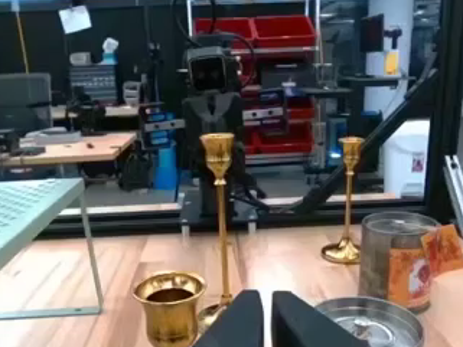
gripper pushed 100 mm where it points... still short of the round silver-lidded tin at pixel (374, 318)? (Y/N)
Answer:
Y
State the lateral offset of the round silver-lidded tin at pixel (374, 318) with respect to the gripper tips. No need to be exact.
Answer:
88 mm to the right to line up with the round silver-lidded tin at pixel (374, 318).
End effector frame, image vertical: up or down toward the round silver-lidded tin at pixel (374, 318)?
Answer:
Down, as the camera sees it.
